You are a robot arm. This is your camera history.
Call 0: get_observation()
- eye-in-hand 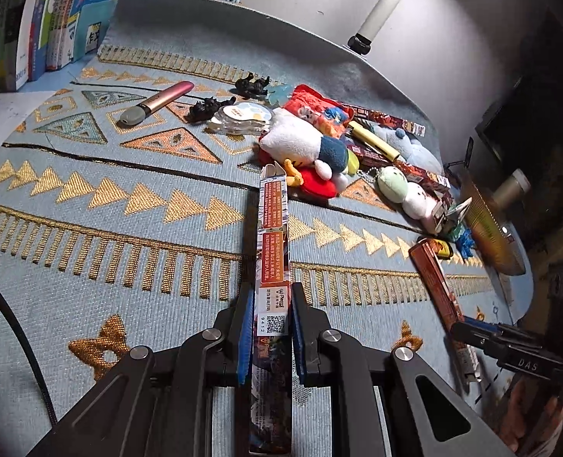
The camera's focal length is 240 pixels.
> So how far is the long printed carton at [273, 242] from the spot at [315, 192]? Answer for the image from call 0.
0.080 meters
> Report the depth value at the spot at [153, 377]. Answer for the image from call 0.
0.061 meters
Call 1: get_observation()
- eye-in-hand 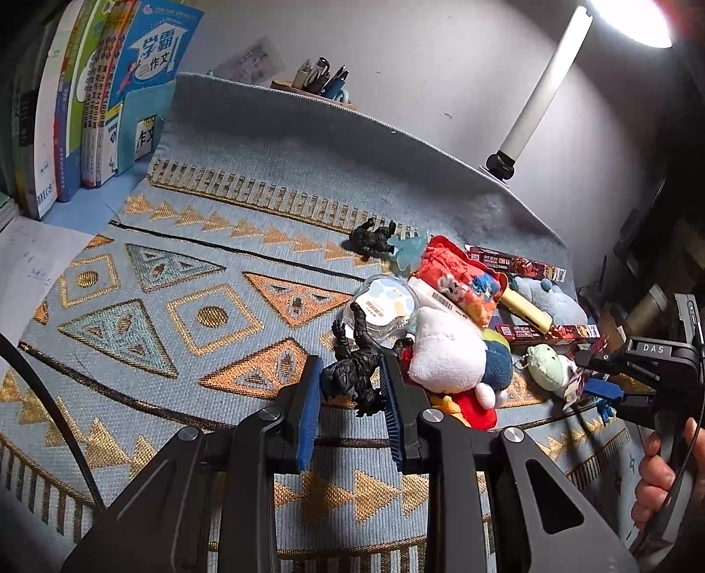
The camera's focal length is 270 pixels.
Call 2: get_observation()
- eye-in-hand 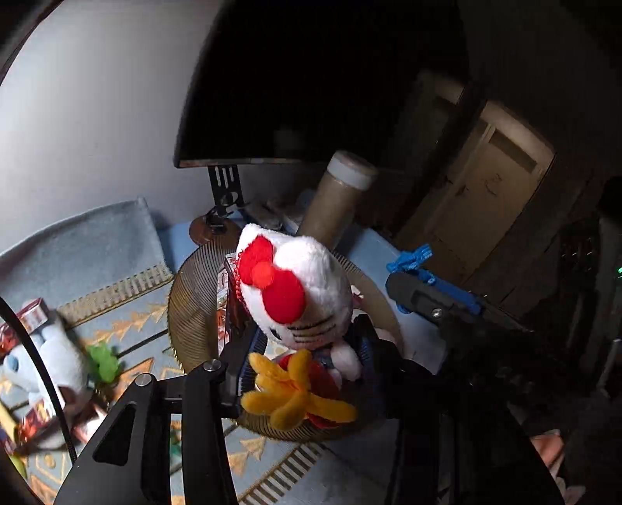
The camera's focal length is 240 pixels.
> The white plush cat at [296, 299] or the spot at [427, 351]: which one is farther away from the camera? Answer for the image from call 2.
the spot at [427, 351]
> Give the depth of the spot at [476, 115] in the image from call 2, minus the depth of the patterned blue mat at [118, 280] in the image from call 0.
0.840 meters
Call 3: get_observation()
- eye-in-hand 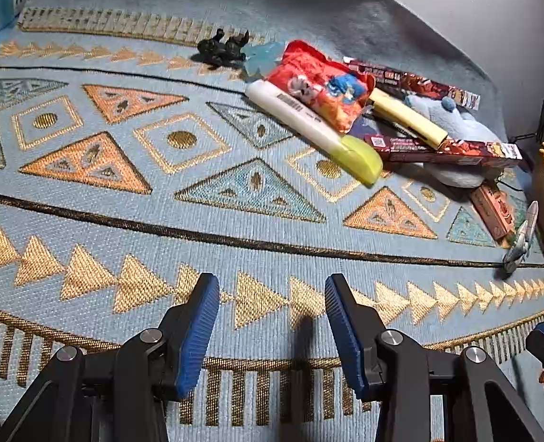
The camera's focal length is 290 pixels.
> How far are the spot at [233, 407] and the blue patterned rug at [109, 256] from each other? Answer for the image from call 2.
0.276 meters
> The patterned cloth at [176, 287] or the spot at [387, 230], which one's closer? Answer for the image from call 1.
the patterned cloth at [176, 287]
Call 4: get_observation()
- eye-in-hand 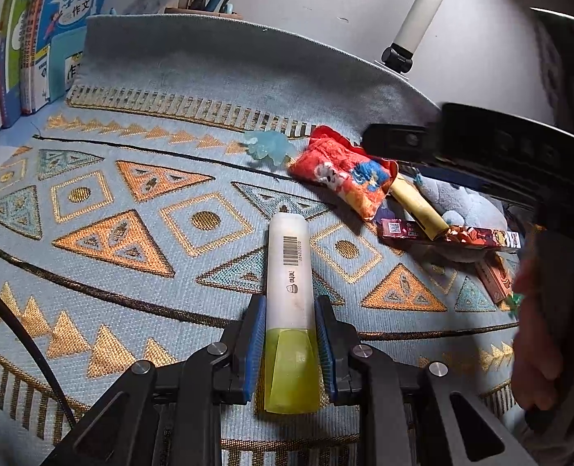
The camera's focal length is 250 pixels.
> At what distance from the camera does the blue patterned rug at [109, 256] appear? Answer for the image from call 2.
0.221 meters
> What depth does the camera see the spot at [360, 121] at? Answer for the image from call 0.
0.324 meters
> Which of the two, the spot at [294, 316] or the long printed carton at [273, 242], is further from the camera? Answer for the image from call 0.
the long printed carton at [273, 242]
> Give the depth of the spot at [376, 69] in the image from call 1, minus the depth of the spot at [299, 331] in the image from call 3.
0.110 meters
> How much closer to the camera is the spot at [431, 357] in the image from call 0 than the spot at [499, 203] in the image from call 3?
0.076 meters
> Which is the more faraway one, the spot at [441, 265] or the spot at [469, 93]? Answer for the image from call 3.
the spot at [469, 93]
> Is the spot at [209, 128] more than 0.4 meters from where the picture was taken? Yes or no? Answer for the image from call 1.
no
